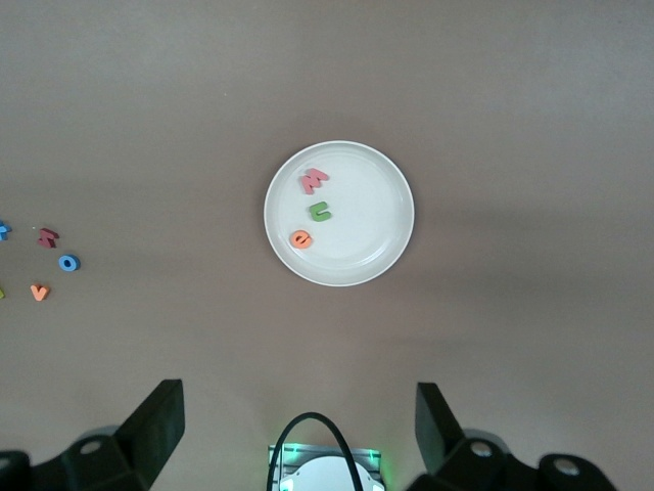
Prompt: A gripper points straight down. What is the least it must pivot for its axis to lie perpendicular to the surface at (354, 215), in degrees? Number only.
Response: 2

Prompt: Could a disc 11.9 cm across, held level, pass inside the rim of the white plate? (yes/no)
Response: Yes.

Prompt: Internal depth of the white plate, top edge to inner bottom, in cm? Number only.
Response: 1.9

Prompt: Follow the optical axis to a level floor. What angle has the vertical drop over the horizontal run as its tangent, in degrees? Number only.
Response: 71

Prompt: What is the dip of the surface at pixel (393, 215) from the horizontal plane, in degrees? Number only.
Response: 23

